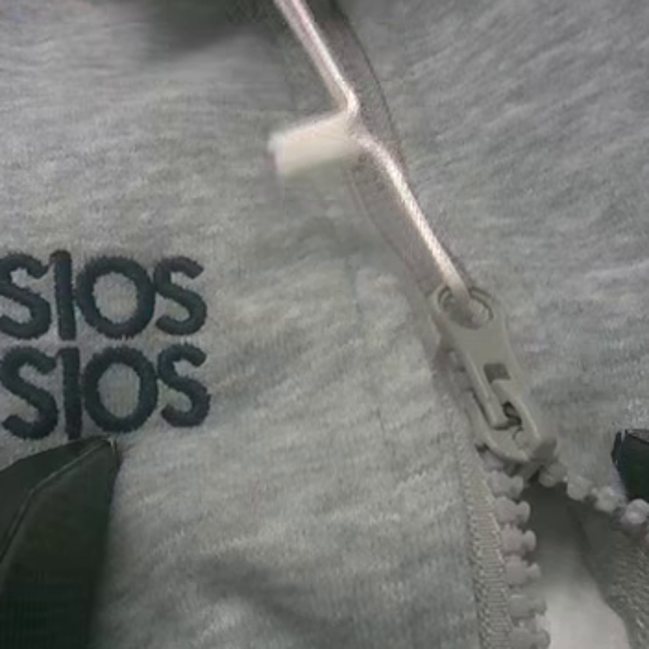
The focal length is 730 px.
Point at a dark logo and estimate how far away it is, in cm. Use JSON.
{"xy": [48, 296], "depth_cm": 10.5}
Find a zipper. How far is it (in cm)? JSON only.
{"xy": [509, 439], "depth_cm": 9.5}
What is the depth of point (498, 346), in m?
0.101
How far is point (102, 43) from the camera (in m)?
0.127
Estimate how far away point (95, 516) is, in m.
0.095
